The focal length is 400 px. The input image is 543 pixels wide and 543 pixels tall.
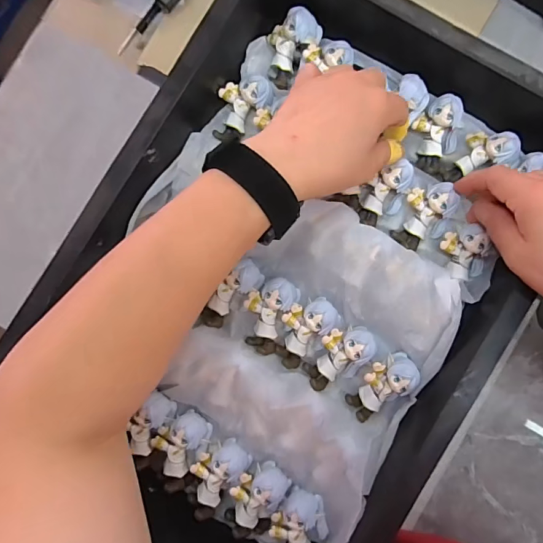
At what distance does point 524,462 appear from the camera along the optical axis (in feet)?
1.581

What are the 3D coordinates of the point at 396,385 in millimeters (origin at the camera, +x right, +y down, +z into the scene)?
(99, 91, 302)

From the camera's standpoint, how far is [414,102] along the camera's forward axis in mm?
321

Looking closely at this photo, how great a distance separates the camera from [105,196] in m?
0.310

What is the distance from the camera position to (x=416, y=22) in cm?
30.3

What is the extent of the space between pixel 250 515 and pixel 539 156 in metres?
0.372

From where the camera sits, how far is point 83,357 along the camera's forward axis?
8.28 inches

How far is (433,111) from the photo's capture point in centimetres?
32.7

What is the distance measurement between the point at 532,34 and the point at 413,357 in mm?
530

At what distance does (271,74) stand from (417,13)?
126mm

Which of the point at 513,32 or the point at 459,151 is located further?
the point at 513,32

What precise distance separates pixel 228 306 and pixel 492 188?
227mm

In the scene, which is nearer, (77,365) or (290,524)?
(77,365)

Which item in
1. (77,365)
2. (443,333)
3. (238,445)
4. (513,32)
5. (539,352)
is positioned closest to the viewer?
(77,365)

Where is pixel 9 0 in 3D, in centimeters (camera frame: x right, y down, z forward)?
(-94.5, -98.2, 160.9)

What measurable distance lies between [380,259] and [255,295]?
10.7cm

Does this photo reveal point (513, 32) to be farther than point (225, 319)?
Yes

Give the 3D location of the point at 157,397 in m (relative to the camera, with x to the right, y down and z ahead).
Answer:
(-0.093, 0.105, 0.335)

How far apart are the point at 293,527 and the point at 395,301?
0.649 ft

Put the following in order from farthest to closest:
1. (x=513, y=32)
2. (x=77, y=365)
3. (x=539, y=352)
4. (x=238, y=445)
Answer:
(x=513, y=32) > (x=539, y=352) > (x=238, y=445) > (x=77, y=365)

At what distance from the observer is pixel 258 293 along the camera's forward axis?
336 millimetres

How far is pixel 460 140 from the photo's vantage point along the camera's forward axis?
340 millimetres

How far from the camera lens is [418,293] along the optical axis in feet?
1.006
